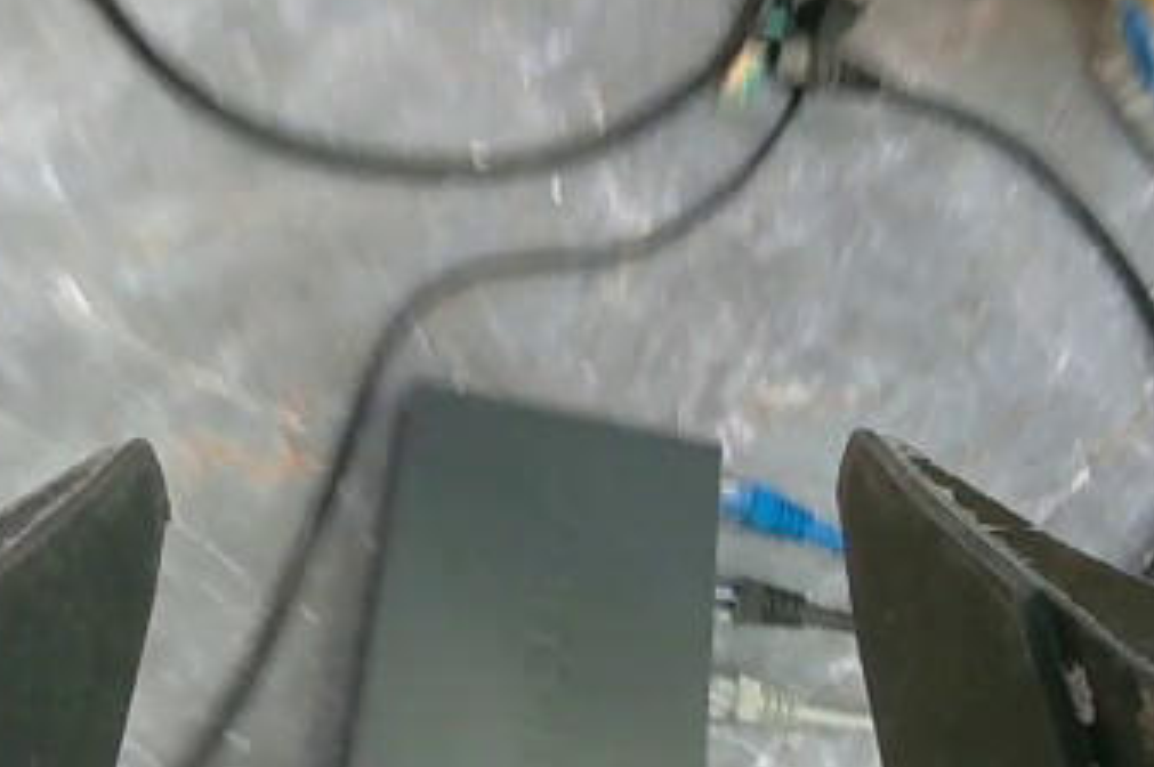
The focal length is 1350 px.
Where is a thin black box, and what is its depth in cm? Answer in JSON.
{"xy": [532, 737], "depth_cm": 36.3}
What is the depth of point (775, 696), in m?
0.412
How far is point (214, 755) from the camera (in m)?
0.364
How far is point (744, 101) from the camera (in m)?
0.505
